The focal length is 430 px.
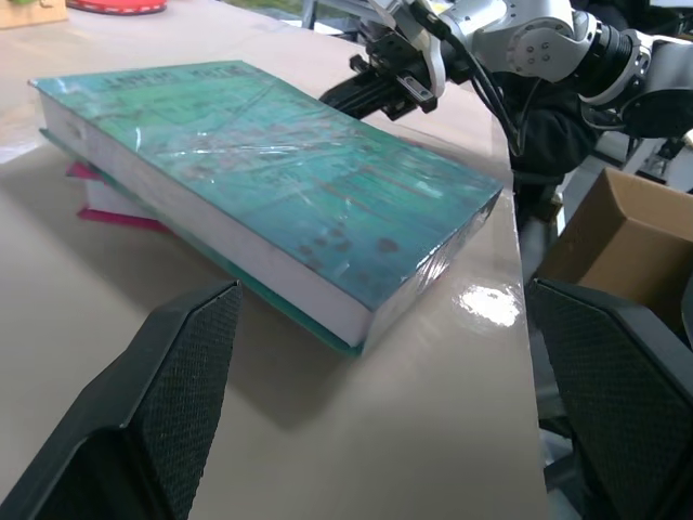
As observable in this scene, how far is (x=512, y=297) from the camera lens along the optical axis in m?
0.277

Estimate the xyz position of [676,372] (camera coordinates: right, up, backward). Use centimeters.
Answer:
(4.9, -1.6, -6.2)

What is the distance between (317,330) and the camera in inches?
7.16

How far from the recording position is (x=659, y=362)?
2.50 inches

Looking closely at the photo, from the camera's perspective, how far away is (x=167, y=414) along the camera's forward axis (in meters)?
0.063

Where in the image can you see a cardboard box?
(628,234)

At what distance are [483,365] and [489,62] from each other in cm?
27.0

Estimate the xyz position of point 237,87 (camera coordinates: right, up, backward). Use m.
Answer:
(-0.081, 0.129, -0.313)

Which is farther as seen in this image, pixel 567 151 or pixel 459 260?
pixel 567 151

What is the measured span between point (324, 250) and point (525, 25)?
28.3 cm

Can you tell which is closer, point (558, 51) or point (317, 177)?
point (317, 177)

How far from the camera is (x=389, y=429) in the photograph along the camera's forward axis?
183 millimetres

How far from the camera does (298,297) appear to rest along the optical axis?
184 millimetres

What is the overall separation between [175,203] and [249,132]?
7.5cm

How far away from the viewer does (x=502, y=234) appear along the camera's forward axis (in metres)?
0.331

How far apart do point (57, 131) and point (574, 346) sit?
0.289 m

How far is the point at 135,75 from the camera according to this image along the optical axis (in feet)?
0.928
